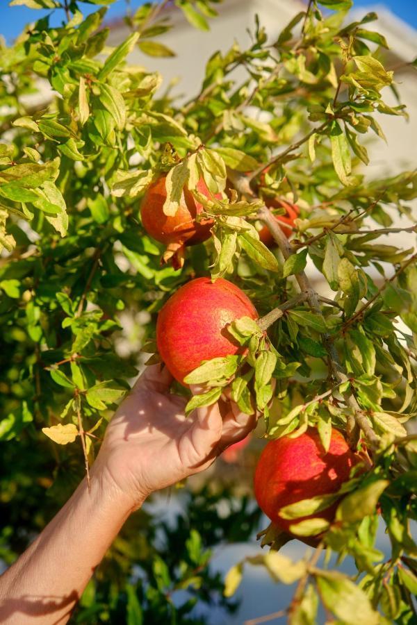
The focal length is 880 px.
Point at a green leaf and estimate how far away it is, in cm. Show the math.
Location: (340, 154)
Edges: (334, 121), (346, 185)
Size in pixels = sqrt((346 - 334)**2 + (185 - 121)**2) = 65 px
Physical size ~ 6.1 cm
Depth = focal length * physical size / size in pixels = 880 * 6.1 / 65 = 82.6 cm
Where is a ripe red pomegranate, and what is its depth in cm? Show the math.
Location: (301, 473)
Edges: (257, 500), (349, 447)
Size in pixels = sqrt((349 - 257)**2 + (500 - 447)**2) = 106 px
Physical size ~ 9.0 cm
Depth = focal length * physical size / size in pixels = 880 * 9.0 / 106 = 74.7 cm
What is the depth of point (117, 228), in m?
0.981
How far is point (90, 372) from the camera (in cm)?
93.1
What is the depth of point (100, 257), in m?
1.008
